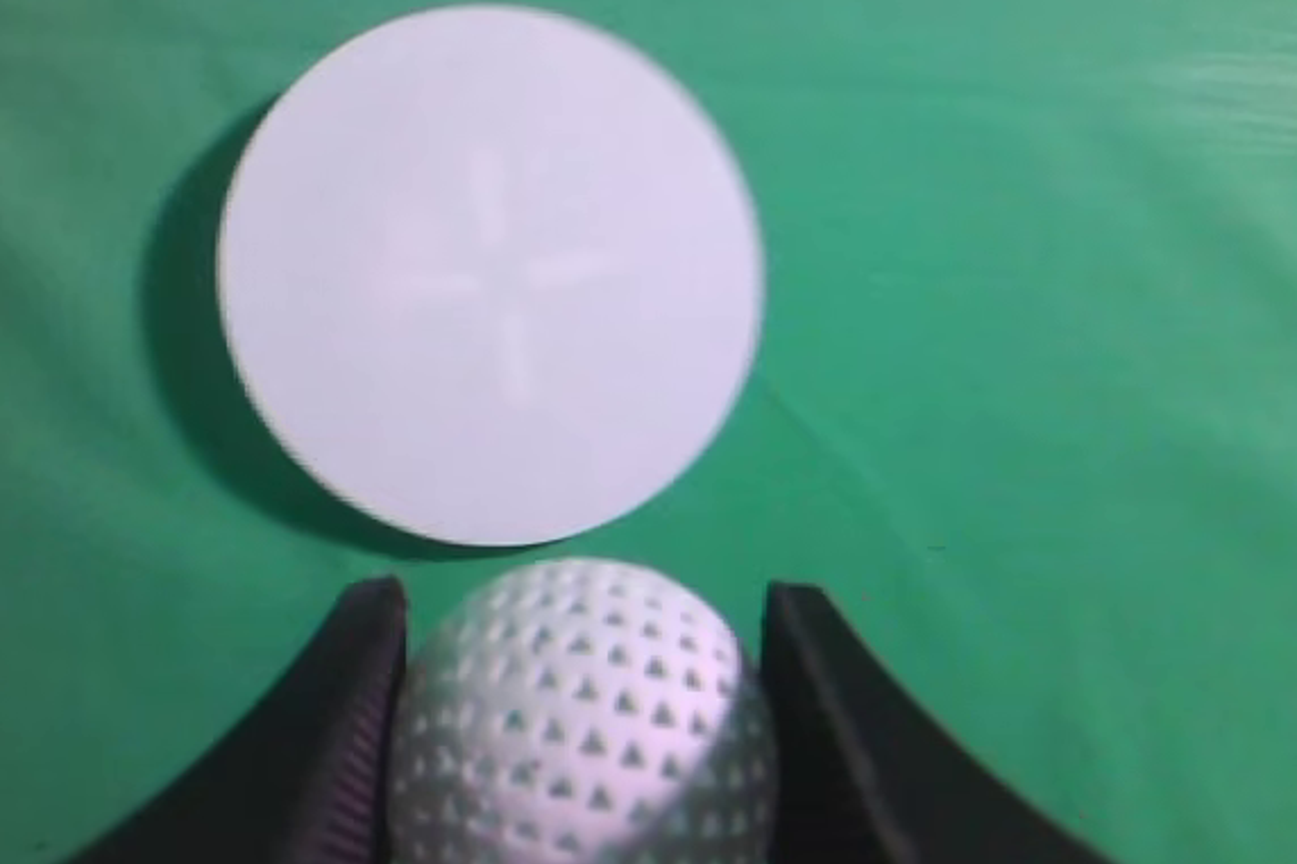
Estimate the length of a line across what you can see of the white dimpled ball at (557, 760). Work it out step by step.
Physical size ≈ 3.4 cm
Opposite edges: (395, 760), (772, 760)
Size in pixels = 772 − 395 = 377 px
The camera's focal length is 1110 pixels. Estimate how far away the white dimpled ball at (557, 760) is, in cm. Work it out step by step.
Depth = focal length × physical size / size in pixels = 1110 × 3.4 / 377 = 10.0 cm
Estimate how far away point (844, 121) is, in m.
0.264
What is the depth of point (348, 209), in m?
0.249
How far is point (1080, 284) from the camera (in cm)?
26.2
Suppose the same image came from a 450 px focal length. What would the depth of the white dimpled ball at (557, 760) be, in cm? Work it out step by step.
Depth = focal length × physical size / size in pixels = 450 × 3.4 / 377 = 4.1 cm
